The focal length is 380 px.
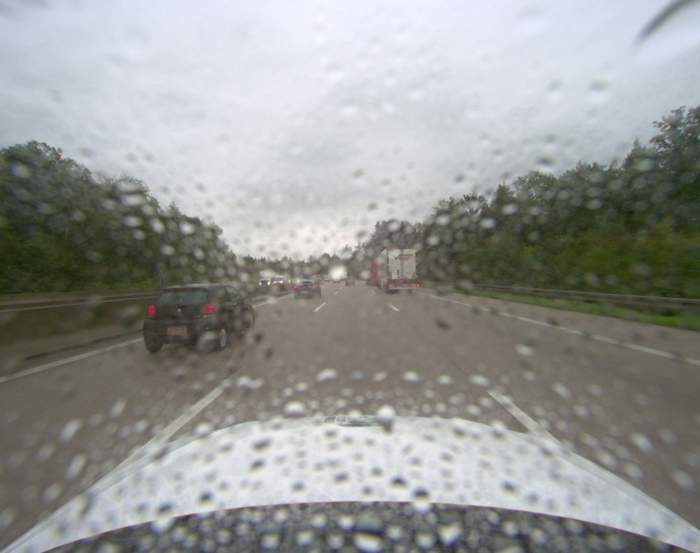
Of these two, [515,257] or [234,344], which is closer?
[234,344]

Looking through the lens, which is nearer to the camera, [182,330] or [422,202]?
[182,330]

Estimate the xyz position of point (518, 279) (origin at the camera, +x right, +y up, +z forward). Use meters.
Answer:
(13.40, -0.22, 29.98)

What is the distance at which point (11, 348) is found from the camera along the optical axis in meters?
7.22

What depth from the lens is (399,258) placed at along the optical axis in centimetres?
3163

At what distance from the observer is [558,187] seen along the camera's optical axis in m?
60.1

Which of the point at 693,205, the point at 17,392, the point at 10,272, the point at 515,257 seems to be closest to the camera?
the point at 17,392

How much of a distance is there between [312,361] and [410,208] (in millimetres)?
26083

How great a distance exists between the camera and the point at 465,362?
6561 mm

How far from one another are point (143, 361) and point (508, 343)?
7228 mm

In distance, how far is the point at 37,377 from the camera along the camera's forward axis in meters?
5.89

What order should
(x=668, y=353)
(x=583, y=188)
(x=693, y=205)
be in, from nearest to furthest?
(x=668, y=353) < (x=693, y=205) < (x=583, y=188)

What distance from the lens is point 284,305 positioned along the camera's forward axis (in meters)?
21.2

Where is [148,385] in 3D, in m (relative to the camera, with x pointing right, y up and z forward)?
(-3.17, -1.68, 5.92)

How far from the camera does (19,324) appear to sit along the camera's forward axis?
24.5 feet

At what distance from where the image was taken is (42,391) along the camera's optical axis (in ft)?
17.5

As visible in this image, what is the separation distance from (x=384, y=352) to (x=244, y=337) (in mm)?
4114

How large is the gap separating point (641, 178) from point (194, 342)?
75.2m

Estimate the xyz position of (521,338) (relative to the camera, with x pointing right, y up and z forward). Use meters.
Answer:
(4.03, -1.44, 8.89)

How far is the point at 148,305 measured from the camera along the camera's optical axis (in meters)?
6.24

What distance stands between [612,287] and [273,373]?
18.4 metres

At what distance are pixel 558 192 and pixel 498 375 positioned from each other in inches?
2538

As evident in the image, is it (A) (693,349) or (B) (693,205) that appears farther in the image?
(B) (693,205)
